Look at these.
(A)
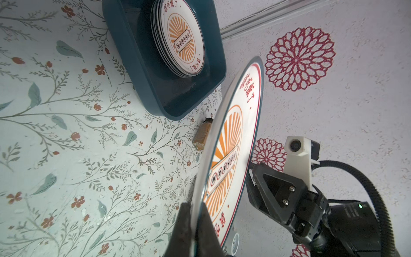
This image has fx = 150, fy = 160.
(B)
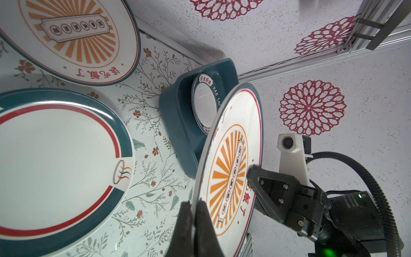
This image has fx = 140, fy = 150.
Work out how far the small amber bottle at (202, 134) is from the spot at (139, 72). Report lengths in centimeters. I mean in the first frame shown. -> Roughly 27.0 cm.
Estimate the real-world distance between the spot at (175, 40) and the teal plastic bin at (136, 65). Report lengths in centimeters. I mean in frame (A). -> Roughly 15.5 cm.
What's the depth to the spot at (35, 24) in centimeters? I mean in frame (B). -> Roughly 17.2 cm.
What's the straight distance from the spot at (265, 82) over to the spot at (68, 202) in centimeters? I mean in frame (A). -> Roughly 68.7 cm.
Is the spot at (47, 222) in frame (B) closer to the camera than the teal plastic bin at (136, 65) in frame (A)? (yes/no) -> Yes.
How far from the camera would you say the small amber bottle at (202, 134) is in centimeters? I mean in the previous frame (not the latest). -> Roughly 46.7 cm.
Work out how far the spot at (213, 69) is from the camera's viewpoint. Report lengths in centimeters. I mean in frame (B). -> Roughly 48.4 cm.
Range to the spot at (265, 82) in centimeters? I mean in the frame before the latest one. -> Roughly 63.5 cm.
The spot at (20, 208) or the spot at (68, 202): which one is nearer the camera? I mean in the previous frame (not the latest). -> The spot at (20, 208).
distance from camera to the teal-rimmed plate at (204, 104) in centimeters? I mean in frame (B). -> Roughly 43.7 cm.
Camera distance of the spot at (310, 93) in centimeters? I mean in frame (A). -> Roughly 56.5 cm.
